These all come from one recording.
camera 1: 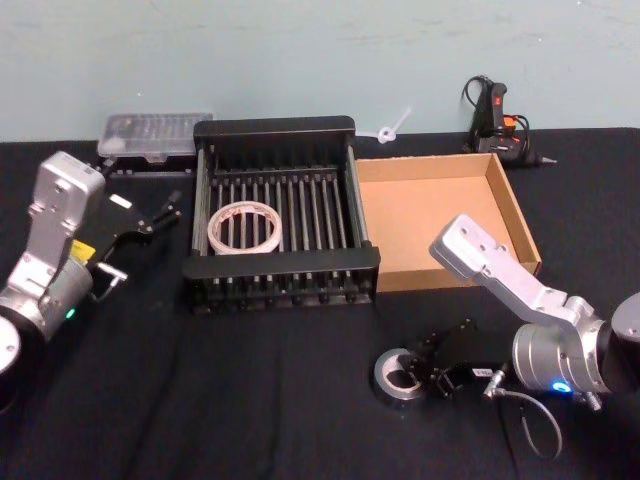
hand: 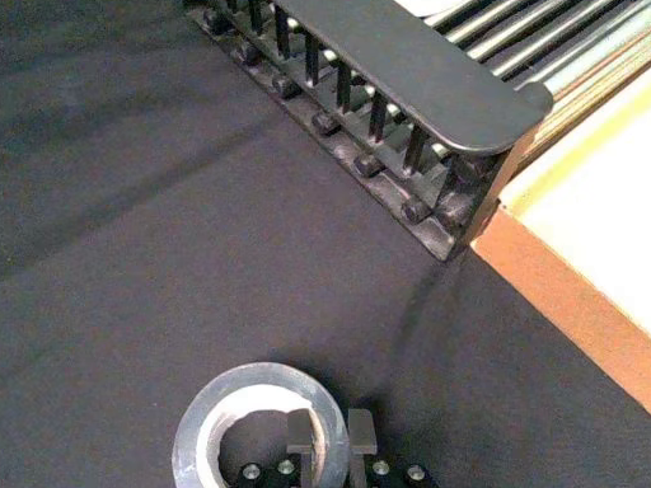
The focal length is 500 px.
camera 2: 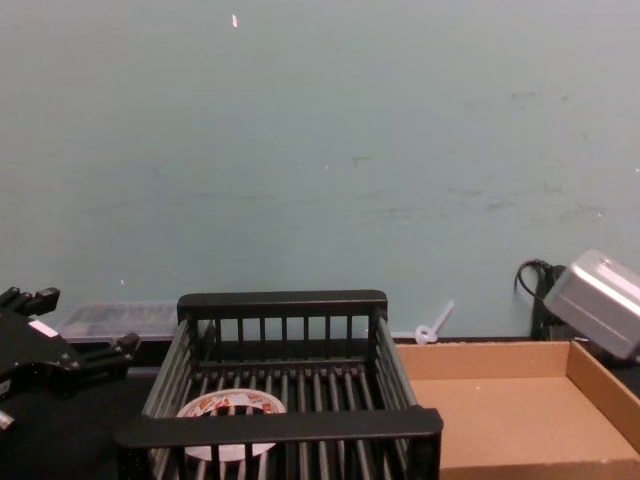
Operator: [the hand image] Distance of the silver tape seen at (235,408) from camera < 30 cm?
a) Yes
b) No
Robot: a
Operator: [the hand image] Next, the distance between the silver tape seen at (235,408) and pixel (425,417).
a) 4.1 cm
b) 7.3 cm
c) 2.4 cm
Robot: b
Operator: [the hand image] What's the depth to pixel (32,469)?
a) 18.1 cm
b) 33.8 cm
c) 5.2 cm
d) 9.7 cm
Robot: a
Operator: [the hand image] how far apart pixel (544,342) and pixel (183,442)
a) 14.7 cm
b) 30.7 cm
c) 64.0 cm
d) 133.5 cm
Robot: a
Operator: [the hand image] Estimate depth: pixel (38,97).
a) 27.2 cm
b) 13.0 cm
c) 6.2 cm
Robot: a
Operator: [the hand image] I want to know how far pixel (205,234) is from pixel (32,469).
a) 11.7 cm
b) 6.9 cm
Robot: a
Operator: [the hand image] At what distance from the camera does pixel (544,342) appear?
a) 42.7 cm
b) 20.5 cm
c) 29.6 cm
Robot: b
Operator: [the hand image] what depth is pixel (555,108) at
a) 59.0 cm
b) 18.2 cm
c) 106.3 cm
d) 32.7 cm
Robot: b
